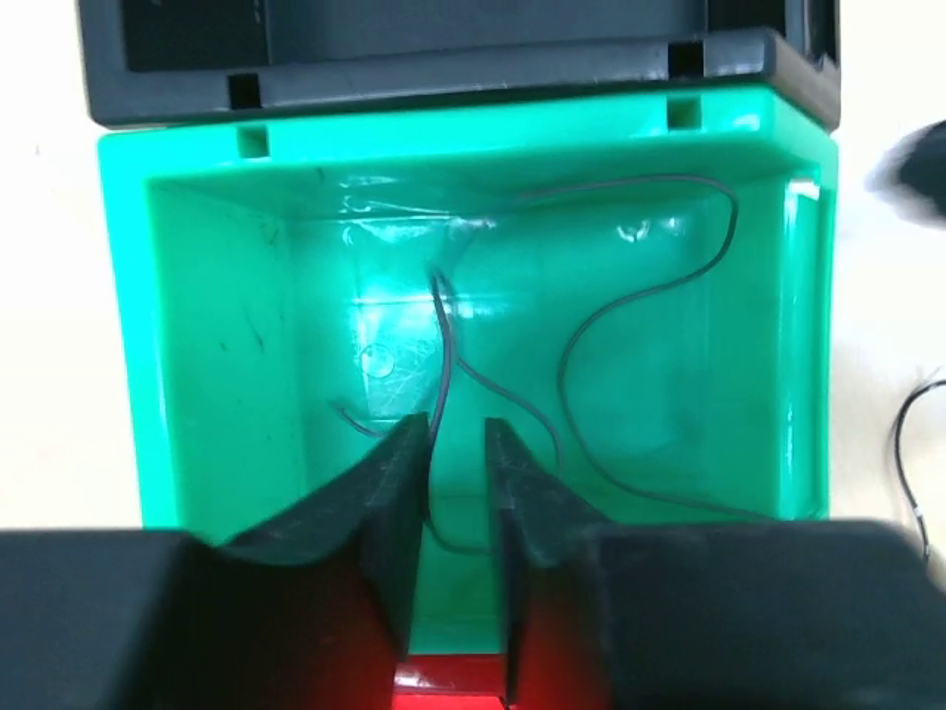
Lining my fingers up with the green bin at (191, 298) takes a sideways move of 0.06 meters to the left.
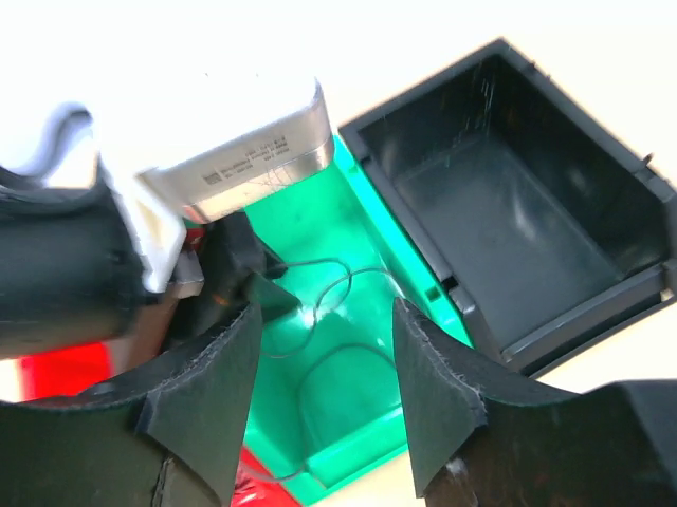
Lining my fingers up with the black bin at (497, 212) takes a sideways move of 0.12 meters to the right.
